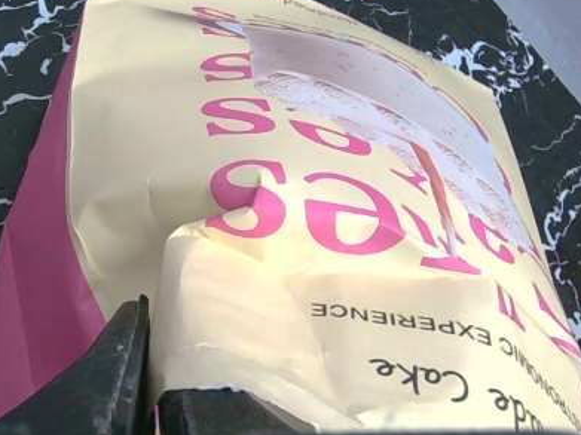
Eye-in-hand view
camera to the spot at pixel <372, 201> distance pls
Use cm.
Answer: The spot at pixel <372, 201> sits about 15.7 cm away.
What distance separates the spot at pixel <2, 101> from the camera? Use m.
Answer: It's 0.325 m away.
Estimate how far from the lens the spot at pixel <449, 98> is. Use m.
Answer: It's roughly 0.256 m from the lens.
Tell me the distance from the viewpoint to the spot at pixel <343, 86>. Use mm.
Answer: Around 203 mm.
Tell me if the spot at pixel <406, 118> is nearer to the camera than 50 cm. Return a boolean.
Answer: True
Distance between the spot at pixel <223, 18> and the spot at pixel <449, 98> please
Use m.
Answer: My estimate is 0.089 m.
